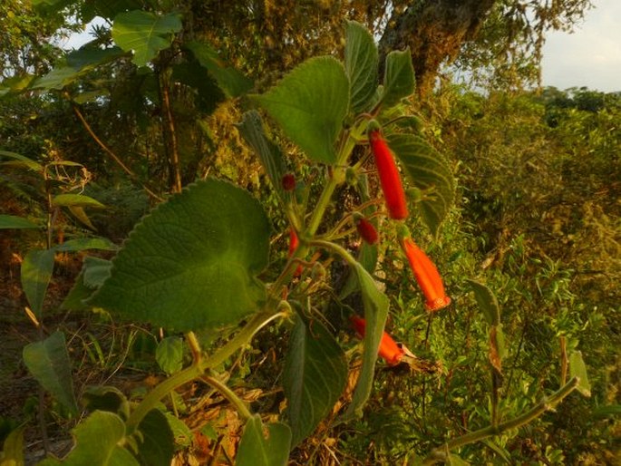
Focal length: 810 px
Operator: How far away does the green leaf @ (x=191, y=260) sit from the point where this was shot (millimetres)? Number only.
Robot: 284
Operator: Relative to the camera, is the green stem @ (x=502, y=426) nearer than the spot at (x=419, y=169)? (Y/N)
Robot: N.
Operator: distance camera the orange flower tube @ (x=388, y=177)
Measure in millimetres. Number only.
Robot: 321
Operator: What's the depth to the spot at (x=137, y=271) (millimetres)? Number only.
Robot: 272
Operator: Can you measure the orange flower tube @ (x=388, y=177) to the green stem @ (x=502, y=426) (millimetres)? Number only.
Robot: 157
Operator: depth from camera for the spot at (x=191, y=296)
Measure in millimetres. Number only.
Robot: 283
